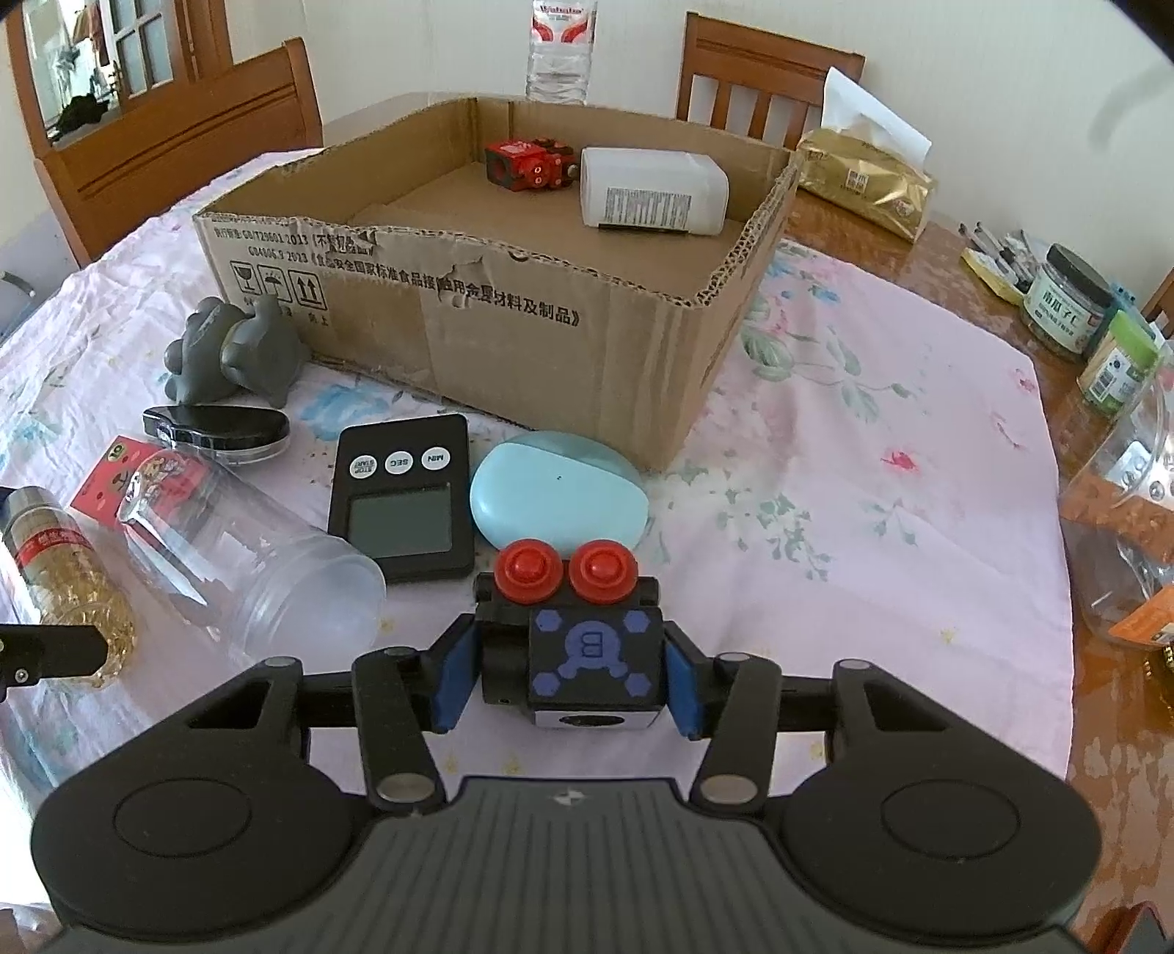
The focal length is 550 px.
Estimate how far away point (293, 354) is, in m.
0.216
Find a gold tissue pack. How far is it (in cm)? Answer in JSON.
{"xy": [845, 170], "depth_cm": 36.7}
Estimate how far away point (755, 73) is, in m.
0.819
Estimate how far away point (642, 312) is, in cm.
14.5
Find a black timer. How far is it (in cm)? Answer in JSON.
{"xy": [401, 475], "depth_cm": 18.8}
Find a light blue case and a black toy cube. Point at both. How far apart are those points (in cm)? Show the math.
Light blue case: at (556, 488), depth ~ 17.2 cm
Black toy cube: at (596, 674), depth ~ 12.1 cm
Offset in the image plane ~ 4.5 cm
Depth offset = 17.2 - 12.1 = 5.1 cm
Distance = sqrt(offset in the image plane**2 + depth offset**2) = sqrt(4.5**2 + 5.1**2) = 6.8 cm
